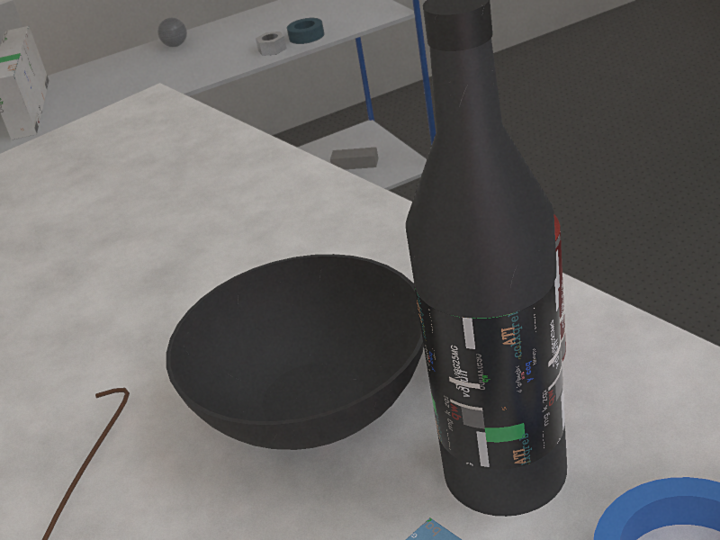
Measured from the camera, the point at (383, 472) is 24.5 inches away.
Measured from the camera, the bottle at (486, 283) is 18.9 inches away.
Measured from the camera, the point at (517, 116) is 115.1 inches away.
